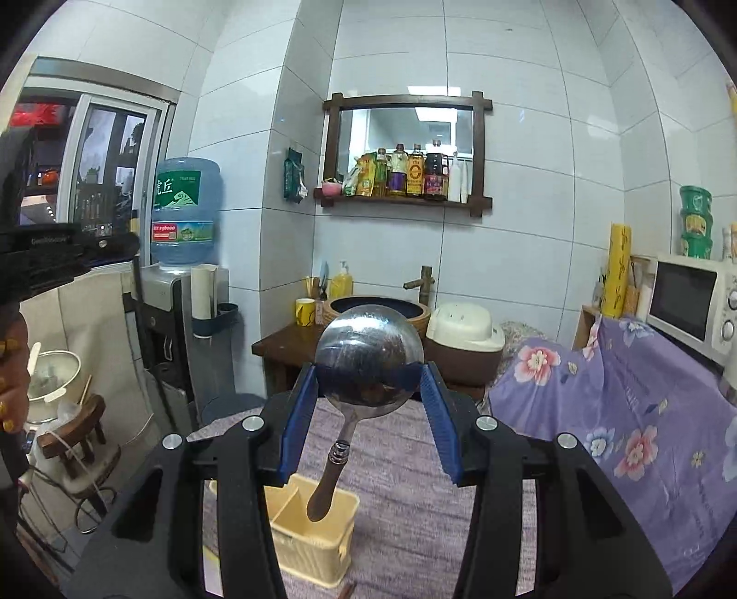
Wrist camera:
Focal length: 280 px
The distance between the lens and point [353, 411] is 11.8cm.
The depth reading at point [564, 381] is 64.1cm.
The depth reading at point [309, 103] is 102.2cm.
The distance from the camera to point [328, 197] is 116.5cm.
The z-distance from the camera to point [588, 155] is 86.3cm.
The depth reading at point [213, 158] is 93.0cm.
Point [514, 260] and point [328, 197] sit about 83.4cm from each other.
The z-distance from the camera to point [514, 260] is 107.1cm.
